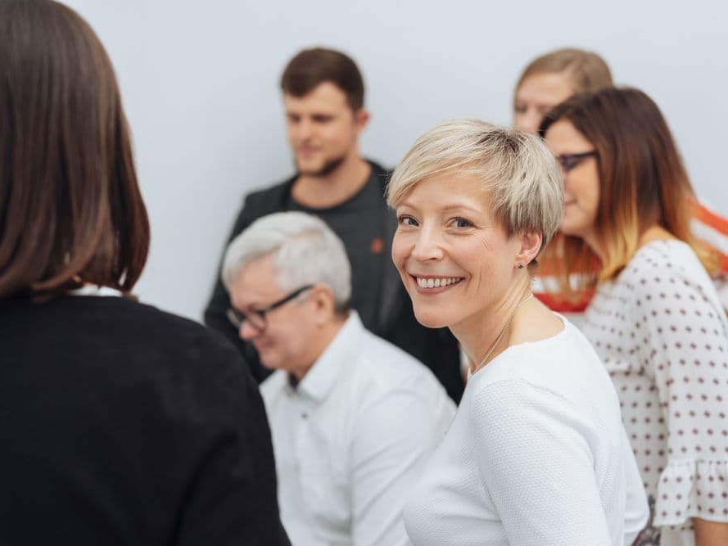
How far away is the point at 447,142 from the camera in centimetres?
134

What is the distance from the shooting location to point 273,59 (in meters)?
3.53

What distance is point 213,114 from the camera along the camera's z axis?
3618 millimetres

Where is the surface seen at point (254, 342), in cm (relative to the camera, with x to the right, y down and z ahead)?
(-26, 17, 232)

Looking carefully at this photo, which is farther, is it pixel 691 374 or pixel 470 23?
pixel 470 23

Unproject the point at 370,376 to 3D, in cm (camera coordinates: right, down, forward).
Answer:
(1, 23, 218)

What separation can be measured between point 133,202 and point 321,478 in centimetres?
123

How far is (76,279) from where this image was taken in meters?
1.03

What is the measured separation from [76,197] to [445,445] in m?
0.62

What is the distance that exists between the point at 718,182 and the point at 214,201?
1.77 m

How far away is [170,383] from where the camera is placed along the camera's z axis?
3.31 feet

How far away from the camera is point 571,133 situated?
2.13 m

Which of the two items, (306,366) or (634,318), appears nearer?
(634,318)

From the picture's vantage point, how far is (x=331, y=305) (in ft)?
7.52

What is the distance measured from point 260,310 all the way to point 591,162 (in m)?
0.82

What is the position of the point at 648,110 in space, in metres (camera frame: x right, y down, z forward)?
(0.60, -0.35, 2.09)

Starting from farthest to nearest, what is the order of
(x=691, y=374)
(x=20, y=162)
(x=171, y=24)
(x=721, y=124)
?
(x=171, y=24)
(x=721, y=124)
(x=691, y=374)
(x=20, y=162)

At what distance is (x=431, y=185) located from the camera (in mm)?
1348

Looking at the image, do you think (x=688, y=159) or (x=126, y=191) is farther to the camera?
(x=688, y=159)

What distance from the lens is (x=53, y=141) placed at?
39.4 inches

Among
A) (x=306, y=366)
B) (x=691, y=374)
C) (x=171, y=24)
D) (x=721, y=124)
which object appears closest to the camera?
(x=691, y=374)

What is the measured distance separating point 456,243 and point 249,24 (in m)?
2.40

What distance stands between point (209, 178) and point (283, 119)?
36 cm
